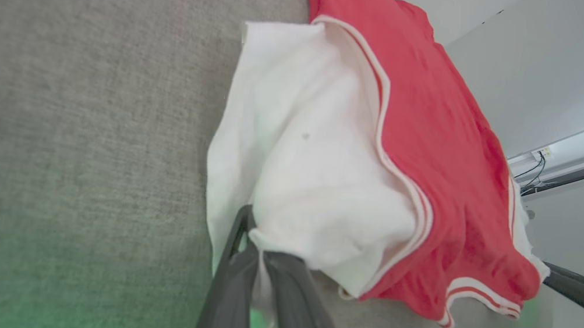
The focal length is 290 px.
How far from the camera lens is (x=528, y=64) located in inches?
35.87

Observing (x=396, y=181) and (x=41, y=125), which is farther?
(x=396, y=181)

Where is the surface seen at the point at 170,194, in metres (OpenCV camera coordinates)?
(-0.041, 0.010, 0.095)

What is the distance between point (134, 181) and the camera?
0.088 meters

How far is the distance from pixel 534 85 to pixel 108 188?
4.140 feet

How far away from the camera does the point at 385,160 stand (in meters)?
0.132

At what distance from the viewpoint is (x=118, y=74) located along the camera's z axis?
9.1 centimetres

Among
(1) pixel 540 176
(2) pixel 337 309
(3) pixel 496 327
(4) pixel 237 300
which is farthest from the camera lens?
(1) pixel 540 176

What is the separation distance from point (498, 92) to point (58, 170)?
1217 millimetres

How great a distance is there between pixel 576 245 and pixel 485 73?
90.8 centimetres

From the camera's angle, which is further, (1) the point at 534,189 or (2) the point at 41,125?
(1) the point at 534,189

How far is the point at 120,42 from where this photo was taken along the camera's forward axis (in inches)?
3.73

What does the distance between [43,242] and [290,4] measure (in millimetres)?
169

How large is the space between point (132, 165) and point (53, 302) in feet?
0.144

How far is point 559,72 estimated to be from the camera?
935 millimetres

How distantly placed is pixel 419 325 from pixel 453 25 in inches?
28.29

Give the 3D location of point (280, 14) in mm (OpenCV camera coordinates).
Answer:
(-6, -84, 162)

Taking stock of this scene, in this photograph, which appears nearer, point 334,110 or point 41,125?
point 41,125

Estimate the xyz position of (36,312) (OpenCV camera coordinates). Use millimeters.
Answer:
(-67, 39, 66)

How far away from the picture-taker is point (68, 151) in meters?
0.078

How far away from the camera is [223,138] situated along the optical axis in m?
0.108

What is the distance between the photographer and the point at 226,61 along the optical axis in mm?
124

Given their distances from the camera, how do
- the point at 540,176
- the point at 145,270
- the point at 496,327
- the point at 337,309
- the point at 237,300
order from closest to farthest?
1. the point at 237,300
2. the point at 145,270
3. the point at 337,309
4. the point at 496,327
5. the point at 540,176
